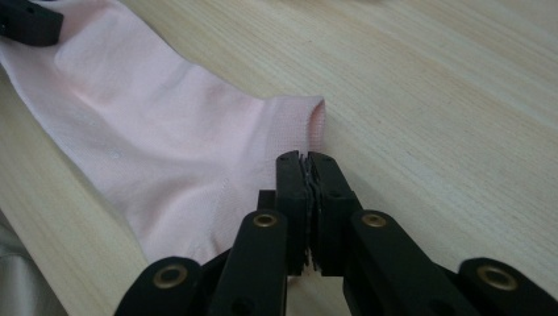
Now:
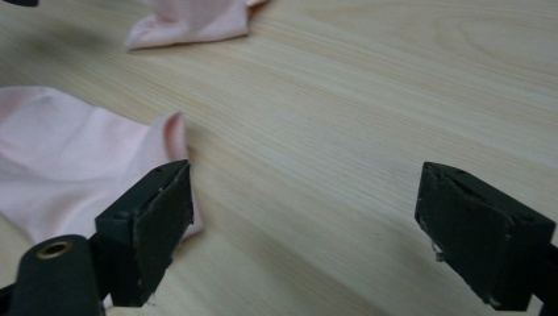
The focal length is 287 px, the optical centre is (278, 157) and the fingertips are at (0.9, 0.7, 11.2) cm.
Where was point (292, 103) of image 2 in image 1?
[447, 106]
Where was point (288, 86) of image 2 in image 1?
[441, 81]
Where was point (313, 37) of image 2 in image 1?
[475, 18]
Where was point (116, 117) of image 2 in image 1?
[219, 82]
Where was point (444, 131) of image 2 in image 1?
out of view
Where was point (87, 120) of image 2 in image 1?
[180, 79]
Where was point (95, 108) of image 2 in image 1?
[191, 66]
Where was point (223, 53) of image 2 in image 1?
[350, 13]
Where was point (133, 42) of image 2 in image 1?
out of view
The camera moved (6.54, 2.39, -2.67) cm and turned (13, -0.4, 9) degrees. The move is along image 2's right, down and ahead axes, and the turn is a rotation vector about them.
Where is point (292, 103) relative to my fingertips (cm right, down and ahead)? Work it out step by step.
Same point in image 1: (447, 106)
Lens distortion: small
With the camera's turn undone = (447, 106) rotated by (-13, 0.4, -9) degrees = (441, 146)
Disparity in x = 441 - 292 = 149 px
Pixels from centre = 441 - 278 = 163 px
Depth = (focal length · move right - pixels from centre · move ahead) / disparity = (287 · 6.54 - 163 · (-2.67)) / 149 = (1876.98 - (-435.21)) / 149 = 2312.19 / 149 = 15.5 cm
Right of the camera = (x - centre x) · depth / focal length = (292 - 278) · 15.5 / 287 = 0.8 cm
Down from the camera = (y - centre y) · depth / focal length = (103 - 157) · 15.5 / 287 = -2.9 cm
Offset = (right, down, depth) - fingertips = (0.8, -2.9, 15.5) - (0.9, 0.7, 11.2) = (-0.1, -3.6, 4.3) cm
Between the fingers? no
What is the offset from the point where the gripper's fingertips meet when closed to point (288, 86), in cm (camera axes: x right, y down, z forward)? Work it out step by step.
Same point in image 1: (441, 81)
Lens distortion: small
With the camera's turn undone = (441, 81) rotated by (-13, 0.4, -9) degrees = (428, 124)
Disparity in x = 428 - 288 = 140 px
Pixels from centre = 428 - 278 = 150 px
Depth = (focal length · move right - pixels from centre · move ahead) / disparity = (287 · 6.54 - 150 · (-2.67)) / 140 = (1876.98 - (-400.5)) / 140 = 2277.48 / 140 = 16.3 cm
Right of the camera = (x - centre x) · depth / focal length = (288 - 278) · 16.3 / 287 = 0.6 cm
Down from the camera = (y - centre y) · depth / focal length = (86 - 157) · 16.3 / 287 = -4.0 cm
Offset = (right, down, depth) - fingertips = (0.6, -4.0, 16.3) - (0.9, 0.7, 11.2) = (-0.3, -4.7, 5.1) cm
Between the fingers? no
